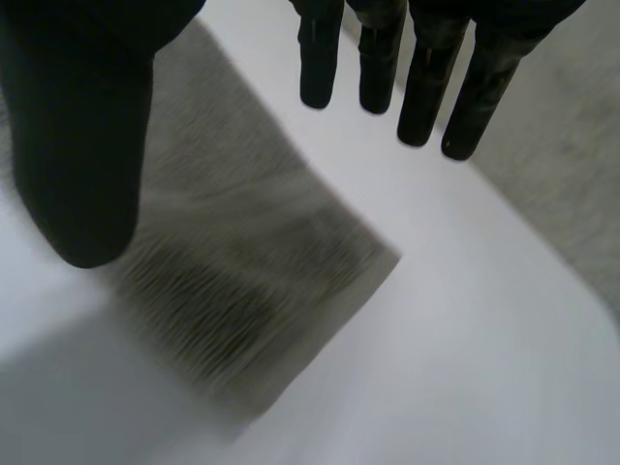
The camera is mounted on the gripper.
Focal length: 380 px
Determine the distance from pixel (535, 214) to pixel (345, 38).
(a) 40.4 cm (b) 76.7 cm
(a)
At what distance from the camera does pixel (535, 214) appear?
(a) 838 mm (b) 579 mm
(b)
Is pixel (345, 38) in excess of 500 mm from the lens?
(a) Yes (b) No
(a)
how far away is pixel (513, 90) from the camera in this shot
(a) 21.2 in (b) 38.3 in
(a)
